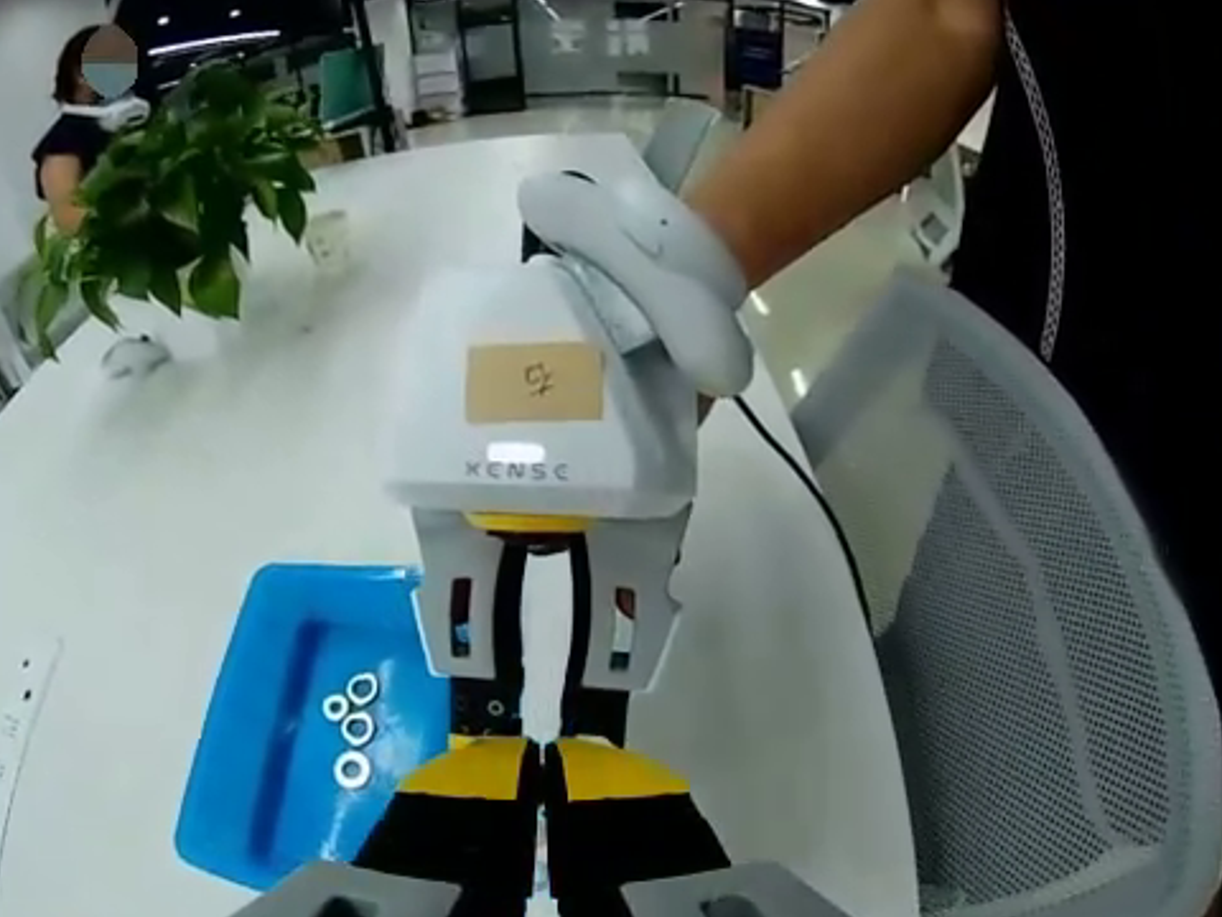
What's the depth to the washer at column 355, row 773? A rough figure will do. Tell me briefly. Looks like 235 millimetres.
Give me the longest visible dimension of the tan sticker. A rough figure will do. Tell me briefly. That's around 26 millimetres.
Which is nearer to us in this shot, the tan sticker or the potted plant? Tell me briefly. The tan sticker is in front.
